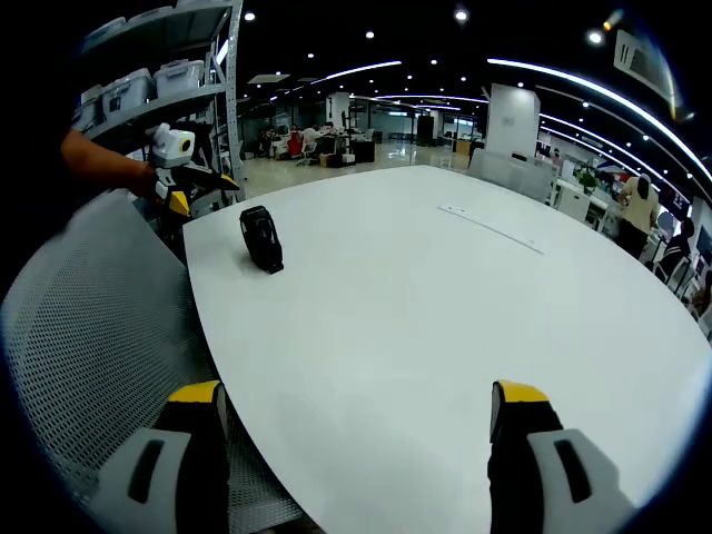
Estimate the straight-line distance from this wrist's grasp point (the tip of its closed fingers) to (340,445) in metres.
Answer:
0.081

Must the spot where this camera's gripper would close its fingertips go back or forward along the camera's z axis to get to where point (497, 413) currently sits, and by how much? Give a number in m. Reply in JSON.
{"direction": "back", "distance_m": 0.050}

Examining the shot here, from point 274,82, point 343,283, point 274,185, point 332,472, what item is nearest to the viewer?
point 332,472

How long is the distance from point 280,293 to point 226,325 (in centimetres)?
8.6

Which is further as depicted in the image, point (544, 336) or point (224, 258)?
point (224, 258)

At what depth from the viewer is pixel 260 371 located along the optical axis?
8.11 inches

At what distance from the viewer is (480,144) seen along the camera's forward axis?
4.150m

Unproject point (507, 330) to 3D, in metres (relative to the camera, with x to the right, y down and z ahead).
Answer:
(0.185, 0.069, 0.246)

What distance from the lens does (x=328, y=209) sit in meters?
0.550

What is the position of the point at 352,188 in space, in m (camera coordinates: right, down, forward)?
(-0.023, -0.275, 0.705)

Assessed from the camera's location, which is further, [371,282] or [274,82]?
[274,82]

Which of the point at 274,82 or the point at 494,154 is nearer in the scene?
the point at 494,154

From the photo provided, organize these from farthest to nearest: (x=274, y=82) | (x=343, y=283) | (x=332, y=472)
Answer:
(x=274, y=82)
(x=343, y=283)
(x=332, y=472)

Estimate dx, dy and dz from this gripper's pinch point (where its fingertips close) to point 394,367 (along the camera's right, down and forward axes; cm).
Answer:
(3.0, 2.8, 9.0)

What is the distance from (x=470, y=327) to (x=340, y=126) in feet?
20.286

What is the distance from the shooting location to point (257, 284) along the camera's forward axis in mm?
317

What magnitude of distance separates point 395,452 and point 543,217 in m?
0.856

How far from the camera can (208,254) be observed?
39.2cm

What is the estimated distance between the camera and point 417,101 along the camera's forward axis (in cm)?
475.4

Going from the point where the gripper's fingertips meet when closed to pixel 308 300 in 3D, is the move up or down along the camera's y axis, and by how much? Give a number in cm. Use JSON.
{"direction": "up", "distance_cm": 3.0}

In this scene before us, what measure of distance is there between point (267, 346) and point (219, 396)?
152 millimetres

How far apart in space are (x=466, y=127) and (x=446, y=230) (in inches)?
234.96

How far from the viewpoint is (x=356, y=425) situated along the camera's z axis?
0.167 m

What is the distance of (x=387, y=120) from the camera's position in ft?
16.732

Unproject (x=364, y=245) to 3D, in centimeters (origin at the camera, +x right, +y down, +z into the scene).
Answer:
(0.9, -5.3, 40.6)

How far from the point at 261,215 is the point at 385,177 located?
2.148 ft

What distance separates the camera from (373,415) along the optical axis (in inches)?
6.89
